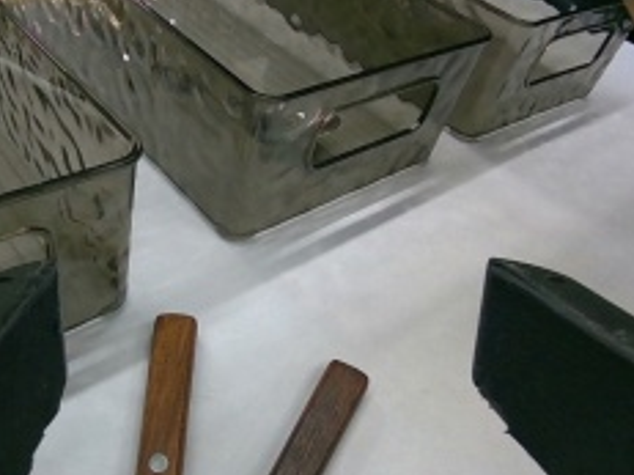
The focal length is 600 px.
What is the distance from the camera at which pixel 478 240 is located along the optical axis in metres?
0.32

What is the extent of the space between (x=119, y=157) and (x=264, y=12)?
261 mm

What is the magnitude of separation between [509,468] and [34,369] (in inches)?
7.64

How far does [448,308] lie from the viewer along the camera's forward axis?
0.903 ft

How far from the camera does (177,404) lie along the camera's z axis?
195mm

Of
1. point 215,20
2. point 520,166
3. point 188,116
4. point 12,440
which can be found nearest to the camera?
point 12,440

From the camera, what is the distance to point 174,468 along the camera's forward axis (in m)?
0.18

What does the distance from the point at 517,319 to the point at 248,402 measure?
14.6cm

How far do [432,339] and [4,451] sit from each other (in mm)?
212

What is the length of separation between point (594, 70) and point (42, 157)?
367 millimetres

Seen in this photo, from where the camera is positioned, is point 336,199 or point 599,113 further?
point 599,113

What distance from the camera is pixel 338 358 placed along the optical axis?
0.24 meters

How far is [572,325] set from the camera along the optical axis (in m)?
0.08

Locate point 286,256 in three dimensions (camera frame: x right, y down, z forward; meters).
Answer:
(-0.015, 0.009, 0.273)

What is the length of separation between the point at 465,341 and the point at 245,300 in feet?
0.31

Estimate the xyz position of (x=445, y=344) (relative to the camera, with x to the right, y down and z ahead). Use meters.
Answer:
(0.053, 0.045, 0.260)

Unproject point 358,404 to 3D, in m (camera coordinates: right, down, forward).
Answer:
(0.014, 0.060, 0.217)

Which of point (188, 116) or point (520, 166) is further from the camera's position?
point (520, 166)

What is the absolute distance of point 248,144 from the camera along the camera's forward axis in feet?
0.77

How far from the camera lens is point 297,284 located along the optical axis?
0.26 m

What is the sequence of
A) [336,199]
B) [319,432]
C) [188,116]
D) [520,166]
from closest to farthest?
[319,432] < [188,116] < [336,199] < [520,166]

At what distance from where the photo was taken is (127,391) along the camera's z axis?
204 millimetres

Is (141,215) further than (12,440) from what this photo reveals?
Yes
